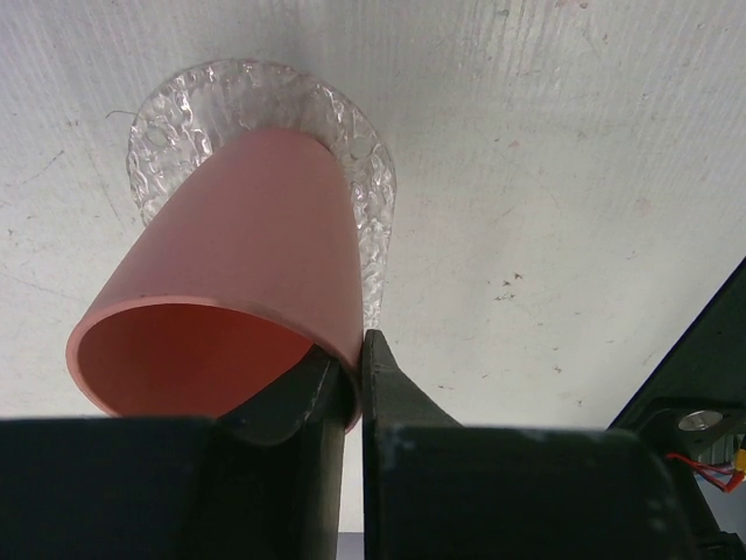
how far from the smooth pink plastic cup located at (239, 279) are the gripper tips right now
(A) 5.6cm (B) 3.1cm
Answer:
A
